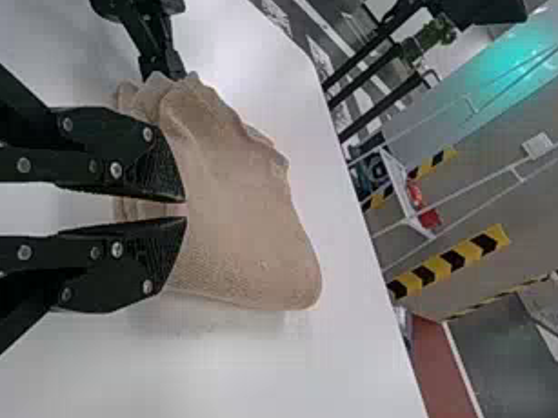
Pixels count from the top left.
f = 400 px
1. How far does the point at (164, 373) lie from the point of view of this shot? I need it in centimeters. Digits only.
27
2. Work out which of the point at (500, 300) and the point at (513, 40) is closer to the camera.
point at (513, 40)
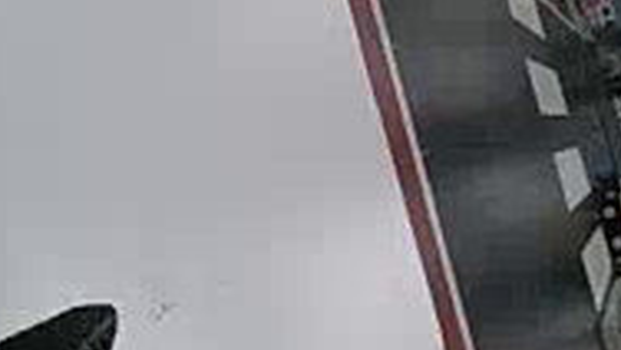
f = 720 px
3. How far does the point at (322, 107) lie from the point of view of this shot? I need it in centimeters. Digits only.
53
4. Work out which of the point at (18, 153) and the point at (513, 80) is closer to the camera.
point at (18, 153)
